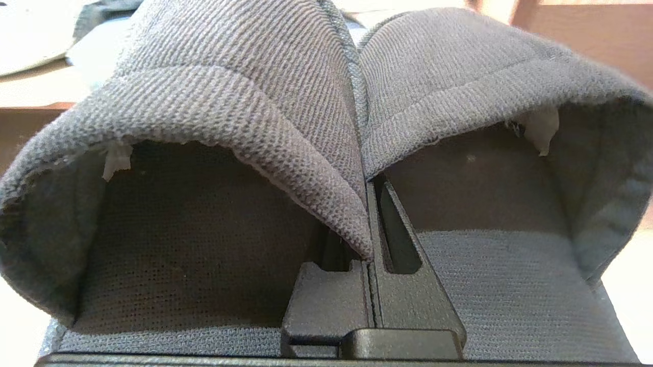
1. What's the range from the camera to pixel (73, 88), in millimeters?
681 mm
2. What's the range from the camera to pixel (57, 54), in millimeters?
724 mm
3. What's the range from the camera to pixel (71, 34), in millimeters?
683 mm
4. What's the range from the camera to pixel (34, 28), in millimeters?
700 mm
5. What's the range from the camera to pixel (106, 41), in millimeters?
609 mm
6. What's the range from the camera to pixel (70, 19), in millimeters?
679 mm
